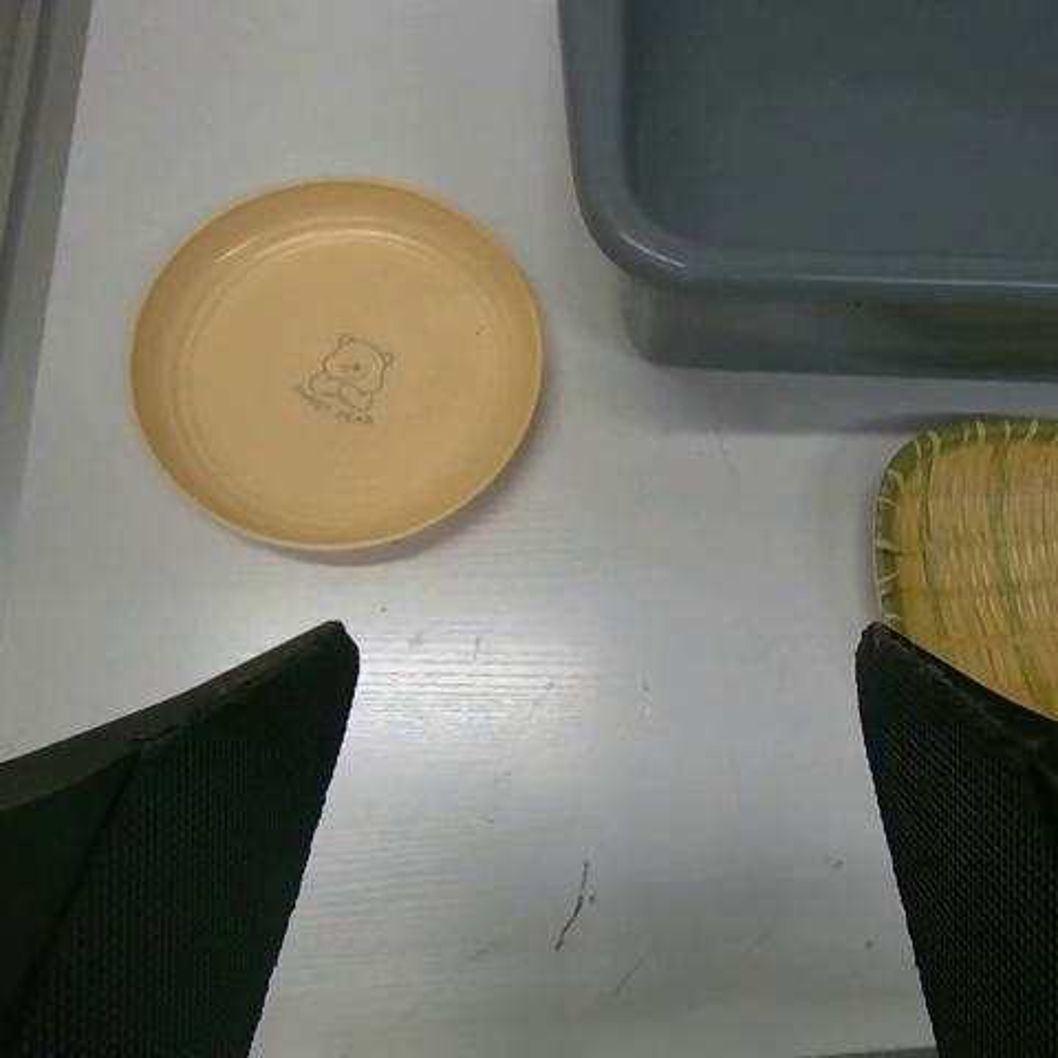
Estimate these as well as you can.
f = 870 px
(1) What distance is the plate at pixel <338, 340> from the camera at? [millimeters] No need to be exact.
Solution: The plate at pixel <338, 340> is at a depth of 438 millimeters.
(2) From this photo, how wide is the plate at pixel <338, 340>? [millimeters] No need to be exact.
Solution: Side to side, the width of the plate at pixel <338, 340> is about 194 millimeters.
